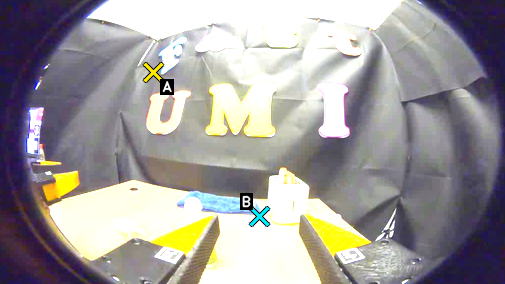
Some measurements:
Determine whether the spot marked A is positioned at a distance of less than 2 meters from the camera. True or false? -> true
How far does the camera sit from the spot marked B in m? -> 0.582
